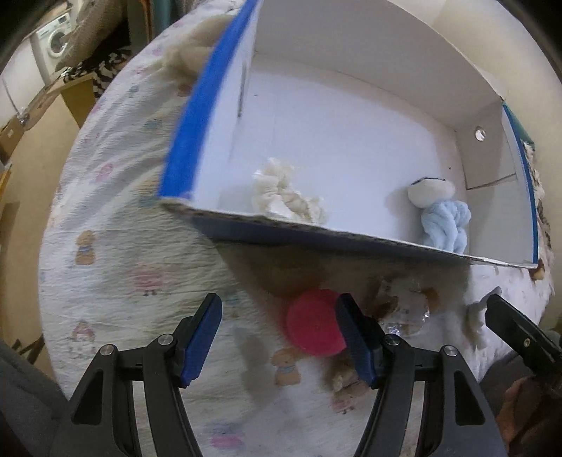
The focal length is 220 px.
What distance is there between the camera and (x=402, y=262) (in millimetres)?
183

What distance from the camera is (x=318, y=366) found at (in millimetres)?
135

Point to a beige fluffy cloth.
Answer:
(186, 60)

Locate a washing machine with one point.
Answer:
(56, 39)

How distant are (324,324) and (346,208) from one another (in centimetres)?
10.3

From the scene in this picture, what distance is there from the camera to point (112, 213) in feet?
0.440

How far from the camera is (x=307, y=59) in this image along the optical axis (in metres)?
0.190

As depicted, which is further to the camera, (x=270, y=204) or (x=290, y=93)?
(x=290, y=93)

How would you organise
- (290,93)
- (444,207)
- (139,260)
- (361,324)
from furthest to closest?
(290,93)
(444,207)
(139,260)
(361,324)

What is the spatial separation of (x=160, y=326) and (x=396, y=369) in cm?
13.8

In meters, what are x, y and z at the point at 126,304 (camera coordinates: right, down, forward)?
(-0.107, 0.046, 0.120)

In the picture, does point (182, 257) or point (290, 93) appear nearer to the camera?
point (182, 257)

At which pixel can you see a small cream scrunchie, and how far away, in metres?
[281,197], 0.141 metres

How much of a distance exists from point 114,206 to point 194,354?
138mm

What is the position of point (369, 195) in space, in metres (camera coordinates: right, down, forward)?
(0.085, -0.041, 0.189)

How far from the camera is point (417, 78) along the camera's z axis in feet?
0.566

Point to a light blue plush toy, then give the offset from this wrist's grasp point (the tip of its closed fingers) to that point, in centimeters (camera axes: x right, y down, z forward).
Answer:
(444, 221), offset (15.9, -5.1, 3.1)

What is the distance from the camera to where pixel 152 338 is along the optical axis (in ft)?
0.387

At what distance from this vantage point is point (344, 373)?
12.8cm

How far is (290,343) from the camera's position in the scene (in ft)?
0.455

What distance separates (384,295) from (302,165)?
0.132m
